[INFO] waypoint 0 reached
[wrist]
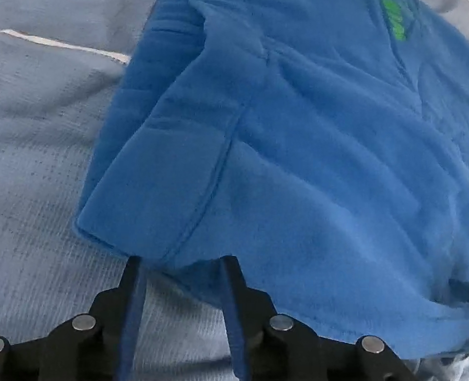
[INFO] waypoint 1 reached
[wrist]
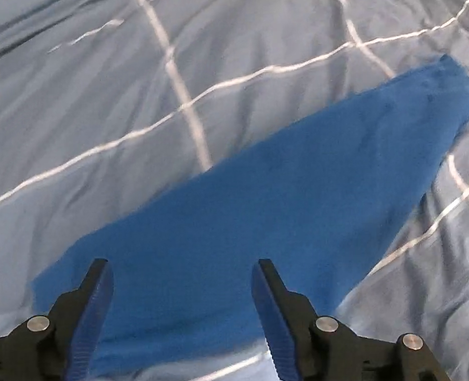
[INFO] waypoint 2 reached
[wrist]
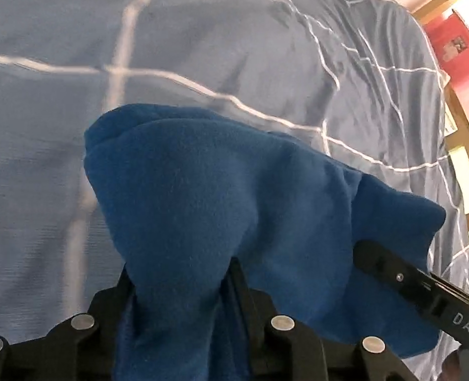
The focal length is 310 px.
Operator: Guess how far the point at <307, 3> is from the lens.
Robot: Around 600 mm.
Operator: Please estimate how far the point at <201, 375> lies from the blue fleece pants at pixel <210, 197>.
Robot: Around 76 mm.
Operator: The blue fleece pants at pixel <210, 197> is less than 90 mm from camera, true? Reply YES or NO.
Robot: NO.
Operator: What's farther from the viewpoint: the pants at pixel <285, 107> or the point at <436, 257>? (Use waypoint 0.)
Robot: The point at <436, 257>.
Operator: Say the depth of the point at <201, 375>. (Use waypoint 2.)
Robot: Around 111 mm.
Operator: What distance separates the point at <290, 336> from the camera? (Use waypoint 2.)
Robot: Around 79 mm.
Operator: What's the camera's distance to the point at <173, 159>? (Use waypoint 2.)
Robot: Around 116 mm.
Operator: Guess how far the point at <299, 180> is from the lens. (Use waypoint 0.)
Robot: Around 143 mm.
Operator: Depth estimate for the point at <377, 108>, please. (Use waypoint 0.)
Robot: Around 169 mm.
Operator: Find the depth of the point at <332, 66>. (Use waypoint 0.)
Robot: Around 170 mm.
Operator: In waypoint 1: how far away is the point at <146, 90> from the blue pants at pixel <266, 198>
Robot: Around 206 mm.
